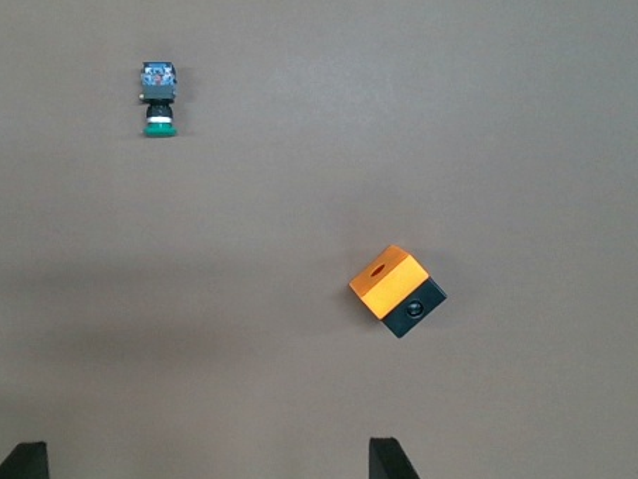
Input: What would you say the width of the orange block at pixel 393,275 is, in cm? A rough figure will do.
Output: roughly 7 cm
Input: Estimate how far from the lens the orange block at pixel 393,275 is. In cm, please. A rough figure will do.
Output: Roughly 59 cm.
